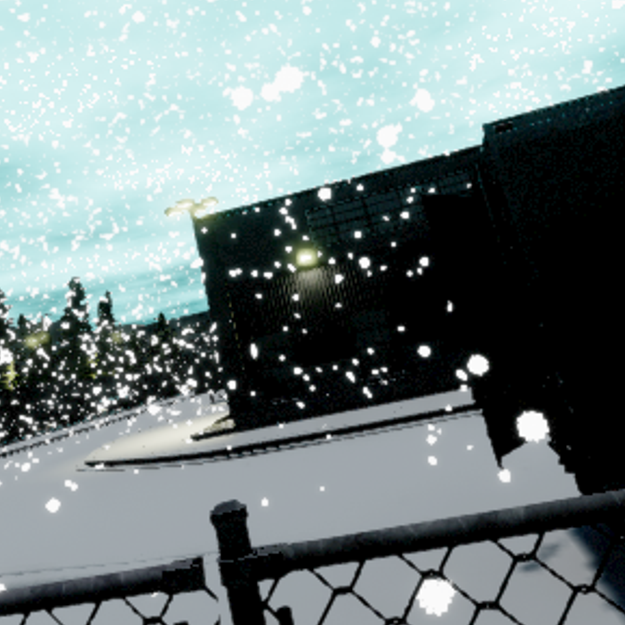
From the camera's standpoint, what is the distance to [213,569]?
901cm

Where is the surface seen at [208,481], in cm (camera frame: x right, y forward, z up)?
(-266, 1790, -400)

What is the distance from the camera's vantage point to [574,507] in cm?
118

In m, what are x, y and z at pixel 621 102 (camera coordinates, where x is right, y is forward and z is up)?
(2.34, 5.36, 1.62)

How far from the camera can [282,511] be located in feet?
42.2

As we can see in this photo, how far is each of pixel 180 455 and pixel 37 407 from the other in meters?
44.7

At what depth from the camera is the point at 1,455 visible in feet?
144

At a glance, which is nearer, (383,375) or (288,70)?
(288,70)

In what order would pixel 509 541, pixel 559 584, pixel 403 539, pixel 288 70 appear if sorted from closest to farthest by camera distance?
pixel 403 539, pixel 288 70, pixel 559 584, pixel 509 541

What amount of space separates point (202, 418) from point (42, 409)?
1214 inches

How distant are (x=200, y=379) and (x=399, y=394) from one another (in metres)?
27.2

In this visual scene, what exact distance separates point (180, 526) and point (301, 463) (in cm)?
485

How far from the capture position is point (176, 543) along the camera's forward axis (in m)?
12.0

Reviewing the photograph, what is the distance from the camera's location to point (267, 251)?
25819 millimetres

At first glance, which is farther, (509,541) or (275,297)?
(275,297)

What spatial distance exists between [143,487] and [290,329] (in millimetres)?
8563

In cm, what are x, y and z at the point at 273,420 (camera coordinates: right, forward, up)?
(-154, 2570, -365)

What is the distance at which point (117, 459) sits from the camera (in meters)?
25.1

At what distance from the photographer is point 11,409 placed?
60345 mm

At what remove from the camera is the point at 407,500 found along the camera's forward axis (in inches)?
467

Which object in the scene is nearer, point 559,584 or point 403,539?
point 403,539

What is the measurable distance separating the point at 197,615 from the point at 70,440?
43.6 meters

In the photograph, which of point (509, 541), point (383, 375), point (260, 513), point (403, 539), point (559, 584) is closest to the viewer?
point (403, 539)
